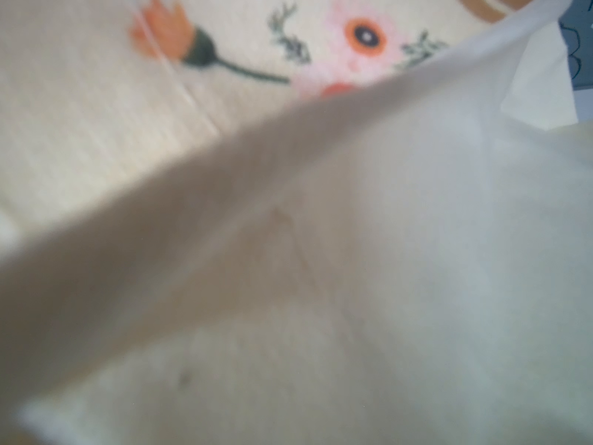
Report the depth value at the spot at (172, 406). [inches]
2.7 inches.
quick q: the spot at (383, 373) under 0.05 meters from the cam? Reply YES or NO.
NO.
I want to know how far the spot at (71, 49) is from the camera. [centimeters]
6.8 centimeters.
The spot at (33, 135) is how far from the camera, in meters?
0.062 meters.
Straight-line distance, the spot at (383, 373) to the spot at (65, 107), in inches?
5.6 inches.
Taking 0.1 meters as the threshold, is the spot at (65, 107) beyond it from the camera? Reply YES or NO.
NO.
